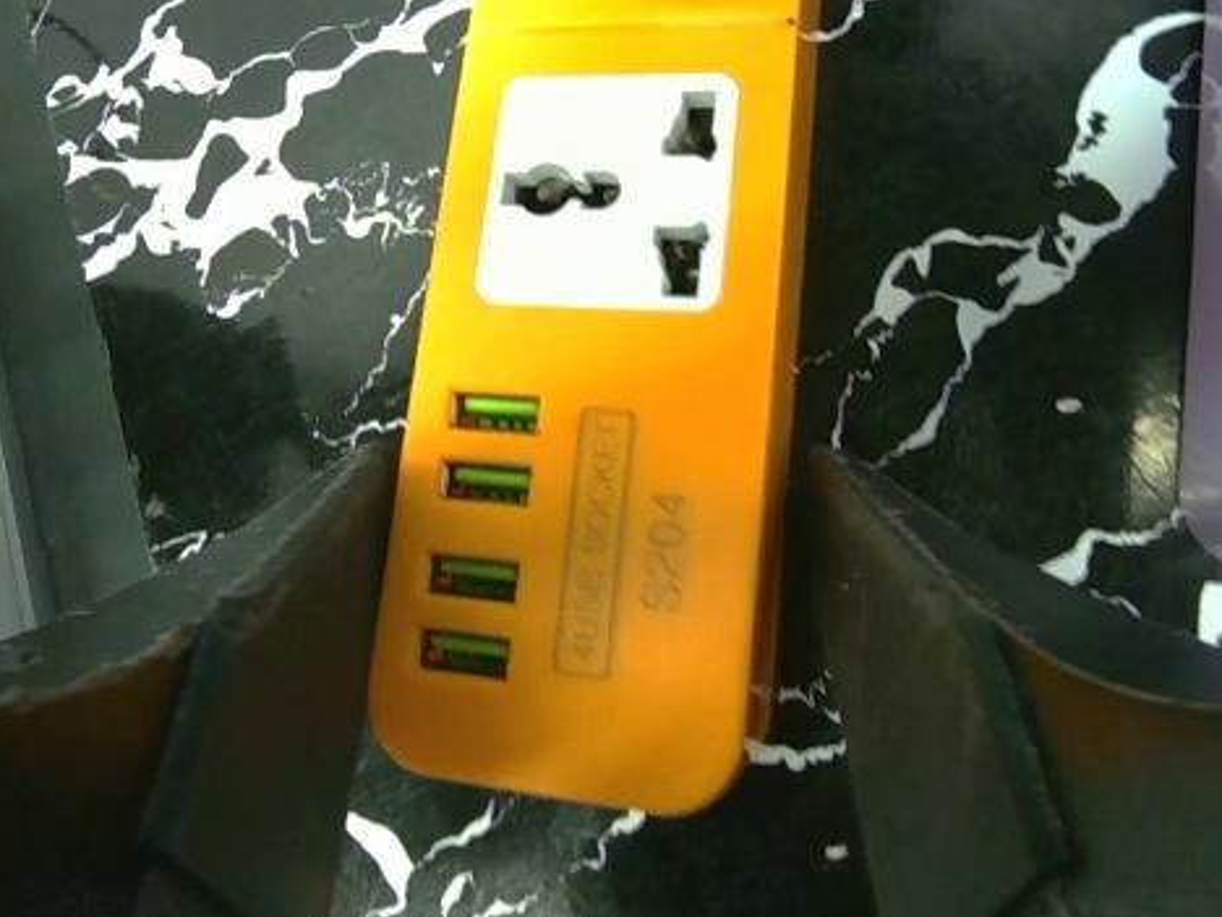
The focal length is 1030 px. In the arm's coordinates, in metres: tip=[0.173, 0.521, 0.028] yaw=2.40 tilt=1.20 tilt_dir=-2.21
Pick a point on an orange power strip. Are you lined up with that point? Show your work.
Orange power strip: at (625, 356)
Going straight down, the gripper lands at: (596, 473)
Gap right in the image ≈ 0.010 m
Gap up in the image ≈ 0.012 m
Image right, in the arm's axes = (cos(yaw), sin(yaw)) = (cos(2.40), sin(2.40)) = (-0.737, 0.675)
Image up, in the arm's axes = (-sin(yaw), cos(yaw)) = (-0.675, -0.737)
Move = gap right · image right + gap up · image up = 0.010 · (-0.737, 0.675) + 0.012 · (-0.675, -0.737) = (-0.015, -0.002) m
Goal = tip + move = (0.173, 0.521) + (-0.015, -0.002) = (0.158, 0.519) m
Distance to move = √((-0.015)² + (-0.002)²) = 0.015 m
Lined up (within 0.02 m)? 0.015 < 0.02, so yes
